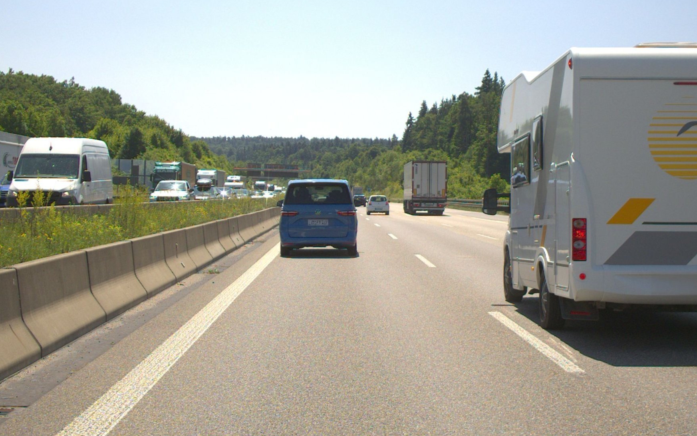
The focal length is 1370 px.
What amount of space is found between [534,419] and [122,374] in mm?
3804

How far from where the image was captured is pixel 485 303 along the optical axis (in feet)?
60.7

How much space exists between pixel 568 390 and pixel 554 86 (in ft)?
18.1

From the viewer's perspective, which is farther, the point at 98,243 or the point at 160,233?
the point at 160,233

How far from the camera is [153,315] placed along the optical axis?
1677 centimetres

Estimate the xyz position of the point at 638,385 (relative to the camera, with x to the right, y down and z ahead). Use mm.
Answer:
(2293, 1312, 10854)

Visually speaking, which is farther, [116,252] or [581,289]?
[116,252]

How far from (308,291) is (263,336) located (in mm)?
6164

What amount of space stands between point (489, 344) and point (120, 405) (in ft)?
16.4

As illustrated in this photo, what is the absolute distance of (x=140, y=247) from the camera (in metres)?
19.2

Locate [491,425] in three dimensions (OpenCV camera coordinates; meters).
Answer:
(0.94, 1.35, 8.99)

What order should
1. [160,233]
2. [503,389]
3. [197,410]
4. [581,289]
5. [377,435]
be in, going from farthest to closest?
[160,233], [581,289], [503,389], [197,410], [377,435]

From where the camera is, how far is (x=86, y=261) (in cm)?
1533

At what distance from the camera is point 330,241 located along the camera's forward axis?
3129 centimetres

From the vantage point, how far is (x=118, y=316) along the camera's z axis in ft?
52.4

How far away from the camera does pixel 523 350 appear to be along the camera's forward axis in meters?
13.1

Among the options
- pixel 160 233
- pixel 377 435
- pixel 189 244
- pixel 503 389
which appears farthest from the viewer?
pixel 189 244

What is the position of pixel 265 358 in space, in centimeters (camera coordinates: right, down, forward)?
(-76, 127, 1249)

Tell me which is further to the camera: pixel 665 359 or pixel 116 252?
pixel 116 252

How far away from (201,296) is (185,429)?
10751mm

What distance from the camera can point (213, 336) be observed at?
1417cm

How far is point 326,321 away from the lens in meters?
16.0

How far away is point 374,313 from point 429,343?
317cm
